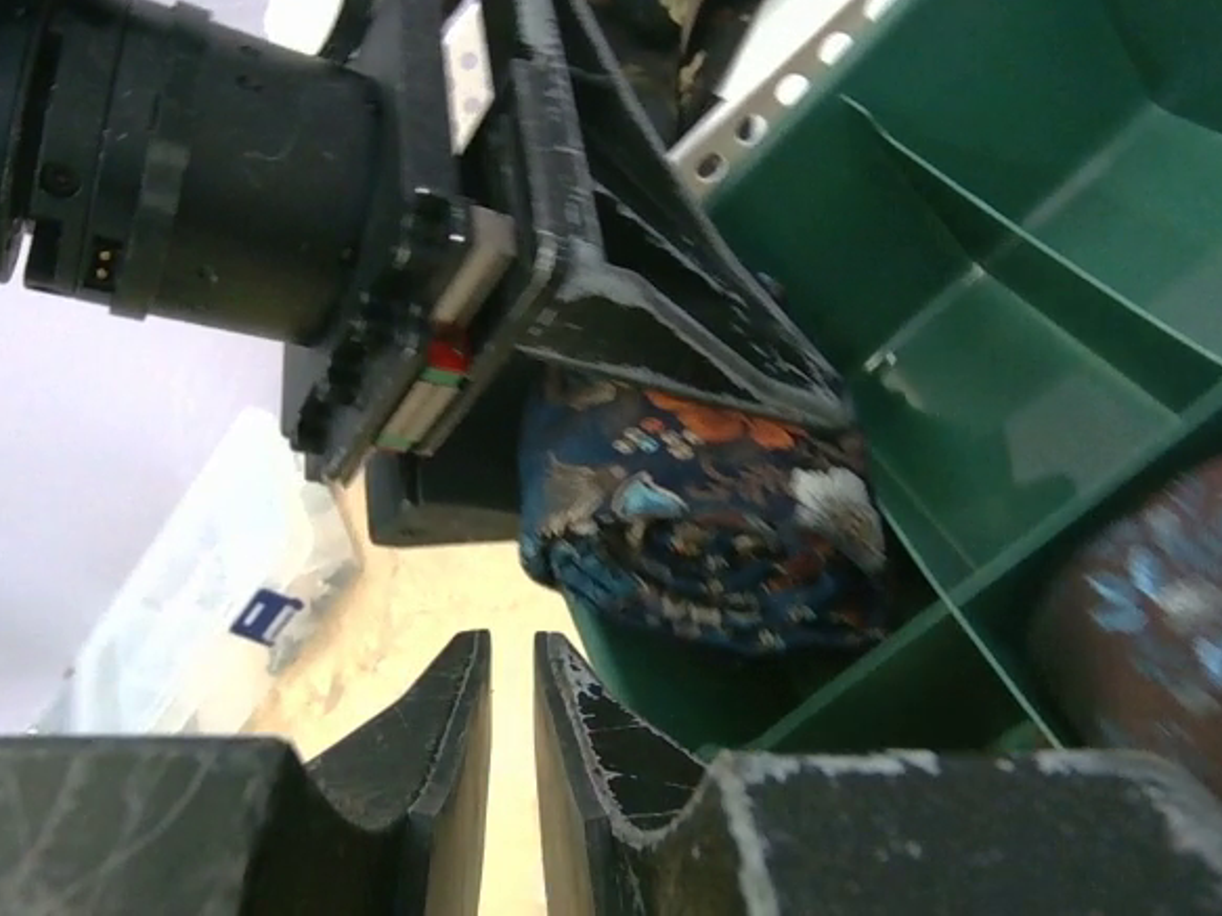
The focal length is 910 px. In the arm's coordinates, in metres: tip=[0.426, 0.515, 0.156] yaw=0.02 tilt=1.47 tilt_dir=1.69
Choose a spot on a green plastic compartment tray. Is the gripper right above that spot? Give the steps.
Green plastic compartment tray: pixel (1061, 202)
Where the gripper would land: (879, 820)
Offset right in the image ~ 0.101 m
Offset up in the image ~ 0.144 m
Image right, in the arm's axes = (cos(yaw), sin(yaw)) = (cos(0.02), sin(0.02)) = (1.000, 0.020)
Image up, in the arm's axes = (-sin(yaw), cos(yaw)) = (-0.020, 1.000)
Move = offset right * image right + offset up * image up = 0.101 * (1.000, 0.020) + 0.144 * (-0.020, 1.000) = (0.098, 0.146) m
Goal = tip + move = (0.426, 0.515) + (0.098, 0.146) = (0.524, 0.661) m
Length of the move = sqrt(0.098**2 + 0.146**2) = 0.176 m
Lined up (within 0.02 m)? 0.176 >= 0.02, so no
